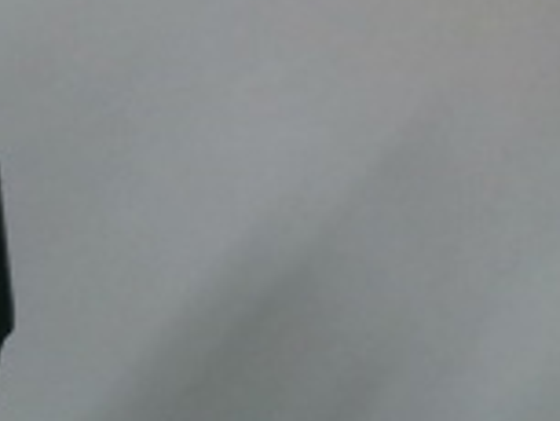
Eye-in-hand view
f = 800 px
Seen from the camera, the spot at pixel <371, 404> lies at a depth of 145 mm.
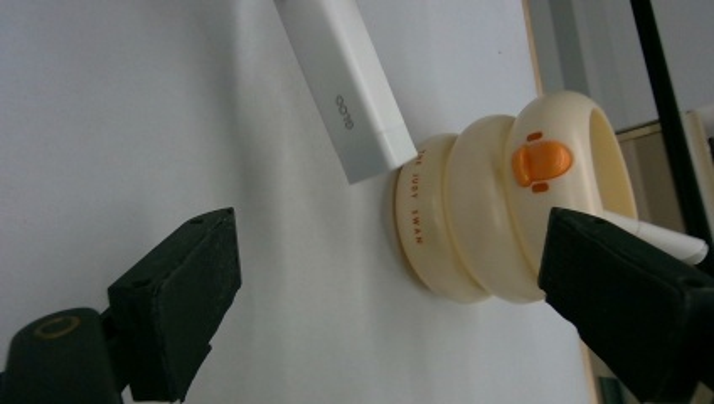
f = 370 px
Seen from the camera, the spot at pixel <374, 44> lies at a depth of 225 mm.
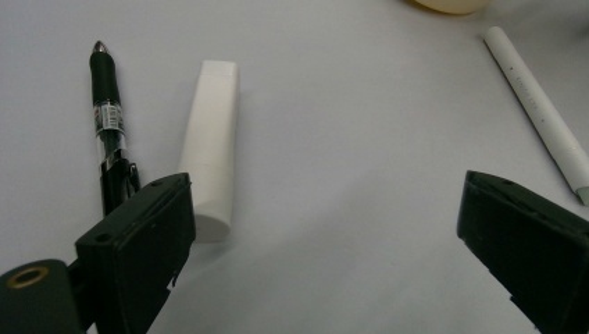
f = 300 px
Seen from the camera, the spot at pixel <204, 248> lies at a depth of 122 mm.
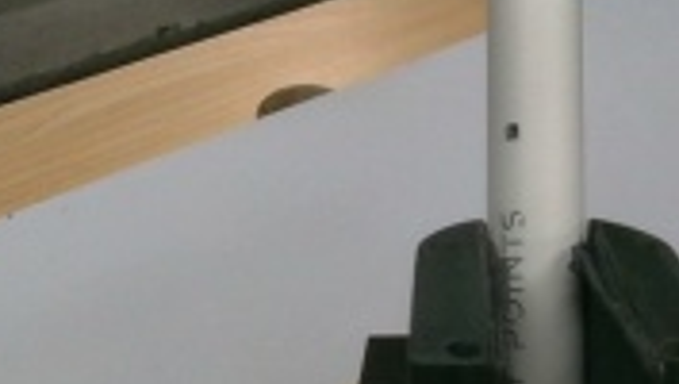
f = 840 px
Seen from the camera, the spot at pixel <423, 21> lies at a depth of 493 mm.
